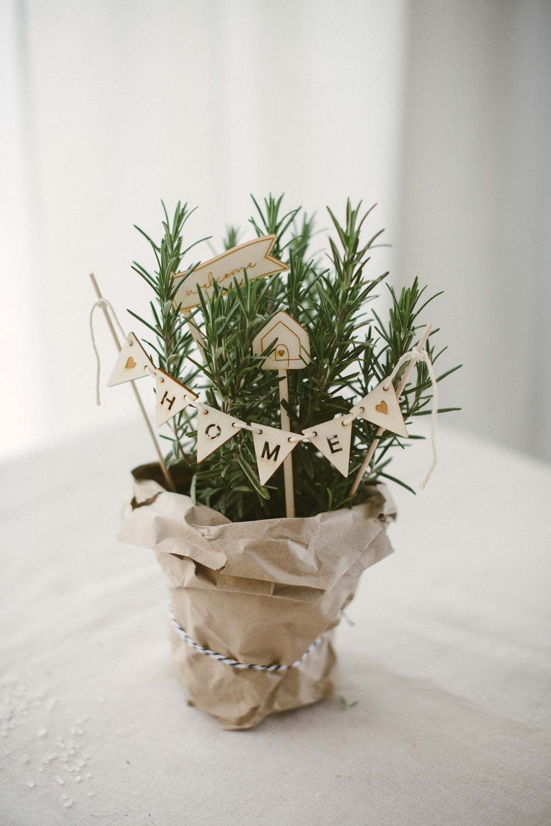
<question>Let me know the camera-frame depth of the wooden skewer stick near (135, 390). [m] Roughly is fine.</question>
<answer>0.57</answer>
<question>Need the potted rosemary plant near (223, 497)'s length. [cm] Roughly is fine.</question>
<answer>29</answer>
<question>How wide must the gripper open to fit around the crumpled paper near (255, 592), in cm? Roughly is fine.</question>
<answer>16</answer>
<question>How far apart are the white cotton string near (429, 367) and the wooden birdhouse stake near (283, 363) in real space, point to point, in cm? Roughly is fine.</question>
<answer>8</answer>
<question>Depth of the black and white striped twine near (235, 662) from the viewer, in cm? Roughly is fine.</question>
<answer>55</answer>
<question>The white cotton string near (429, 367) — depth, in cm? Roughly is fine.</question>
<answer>50</answer>
